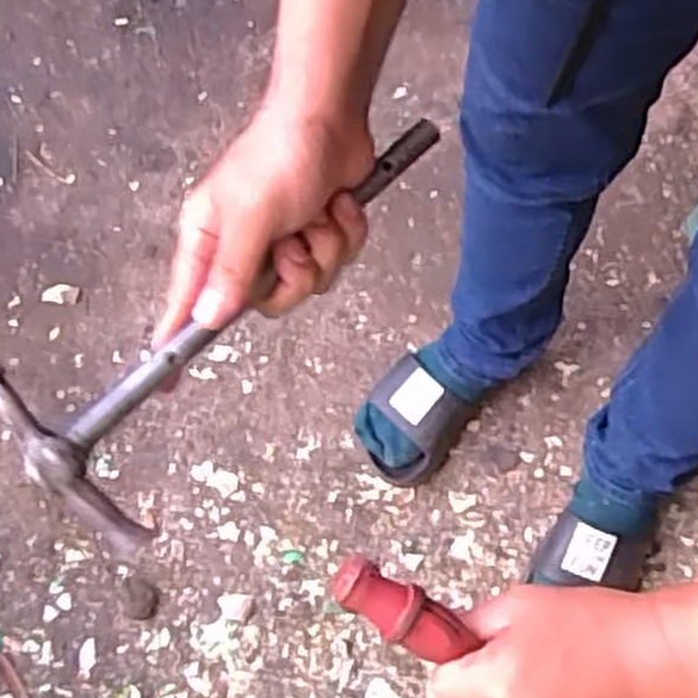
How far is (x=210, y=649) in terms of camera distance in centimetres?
104.2

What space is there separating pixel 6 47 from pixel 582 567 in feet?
3.47

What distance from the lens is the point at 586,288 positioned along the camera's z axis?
1161 mm

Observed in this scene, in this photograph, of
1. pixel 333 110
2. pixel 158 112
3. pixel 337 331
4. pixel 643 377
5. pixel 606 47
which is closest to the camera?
pixel 333 110

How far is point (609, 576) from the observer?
1012mm

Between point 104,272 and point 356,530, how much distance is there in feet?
1.54

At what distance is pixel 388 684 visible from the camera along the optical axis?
1.01 metres

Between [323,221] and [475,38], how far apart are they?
0.31m

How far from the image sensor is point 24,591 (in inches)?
41.79

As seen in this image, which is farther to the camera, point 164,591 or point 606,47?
point 164,591

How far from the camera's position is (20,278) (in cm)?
120.3

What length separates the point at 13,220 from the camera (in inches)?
48.39

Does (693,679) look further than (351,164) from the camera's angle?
No

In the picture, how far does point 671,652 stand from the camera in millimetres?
367

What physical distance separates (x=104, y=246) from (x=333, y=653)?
59.2 cm

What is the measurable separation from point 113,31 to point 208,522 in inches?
28.43

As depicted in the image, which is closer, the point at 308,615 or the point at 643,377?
the point at 643,377

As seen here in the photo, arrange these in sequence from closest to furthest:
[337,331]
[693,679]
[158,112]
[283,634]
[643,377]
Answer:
[693,679], [643,377], [283,634], [337,331], [158,112]

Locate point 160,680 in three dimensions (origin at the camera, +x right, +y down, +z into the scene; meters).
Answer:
(-0.212, 0.373, 1.040)

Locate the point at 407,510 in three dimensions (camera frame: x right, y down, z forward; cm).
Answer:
(6.7, 18.7, 108.1)

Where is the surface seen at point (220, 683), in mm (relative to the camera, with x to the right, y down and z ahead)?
(-144, 371, 1032)

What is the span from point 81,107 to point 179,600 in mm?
693

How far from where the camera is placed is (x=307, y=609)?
104.5 cm
